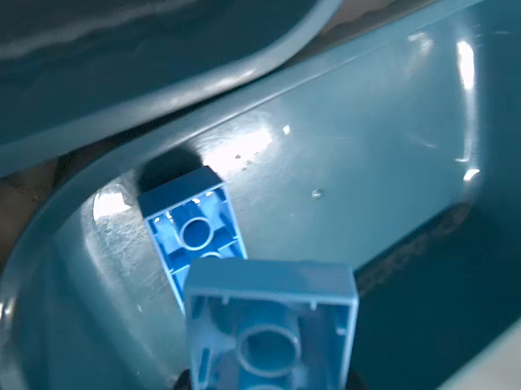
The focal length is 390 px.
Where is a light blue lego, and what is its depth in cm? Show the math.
Location: (192, 228)
Edge pixels: (157, 252), (235, 219)
Size in the image = √((235 - 157)² + (252 - 219)²) = 85 px
Real size ≈ 3.1 cm
Distance = focal length × real size / size in the image = 390 × 3.1 / 85 = 14.2 cm
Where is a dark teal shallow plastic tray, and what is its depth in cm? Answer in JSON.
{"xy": [414, 159], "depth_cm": 21.5}
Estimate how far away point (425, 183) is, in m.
0.226
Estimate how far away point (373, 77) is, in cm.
18.7
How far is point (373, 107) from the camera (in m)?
0.193
